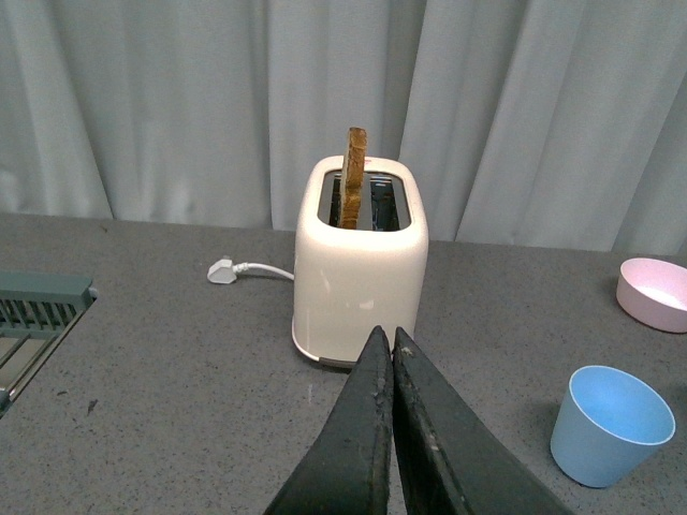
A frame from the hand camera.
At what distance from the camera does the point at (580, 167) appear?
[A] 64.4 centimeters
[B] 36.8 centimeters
[A]
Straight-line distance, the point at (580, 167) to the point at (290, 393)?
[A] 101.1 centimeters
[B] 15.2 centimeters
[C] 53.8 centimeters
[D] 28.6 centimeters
[C]
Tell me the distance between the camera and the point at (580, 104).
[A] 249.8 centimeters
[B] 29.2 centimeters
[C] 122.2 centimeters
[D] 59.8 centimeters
[D]
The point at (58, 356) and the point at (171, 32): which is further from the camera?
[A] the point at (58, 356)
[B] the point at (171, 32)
[B]
